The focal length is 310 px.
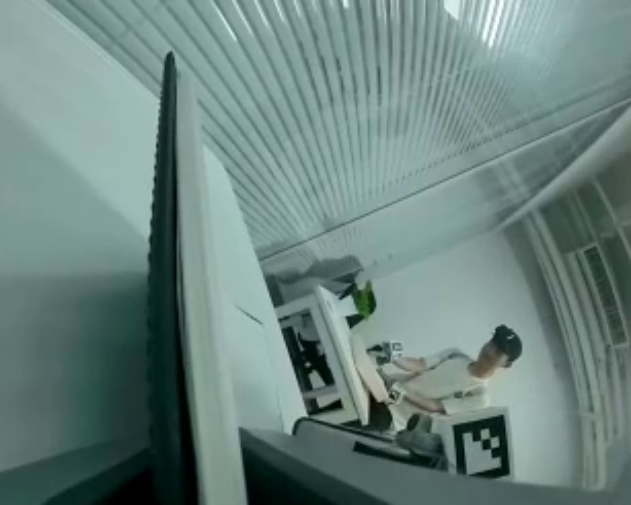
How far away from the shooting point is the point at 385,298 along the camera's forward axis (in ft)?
11.493

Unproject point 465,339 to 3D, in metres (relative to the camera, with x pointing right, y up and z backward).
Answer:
(1.712, -0.927, -3.463)

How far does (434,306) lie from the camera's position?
11.447 ft

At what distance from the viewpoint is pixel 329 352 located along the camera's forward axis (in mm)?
1269

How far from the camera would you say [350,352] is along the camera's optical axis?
4.746 feet

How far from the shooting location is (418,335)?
3456mm

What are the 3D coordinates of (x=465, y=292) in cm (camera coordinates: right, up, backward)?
(168.4, -41.5, -351.7)

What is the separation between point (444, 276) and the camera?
353.1cm

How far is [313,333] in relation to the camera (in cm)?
135.5

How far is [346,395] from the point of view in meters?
1.217

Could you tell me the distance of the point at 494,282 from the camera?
353.7cm
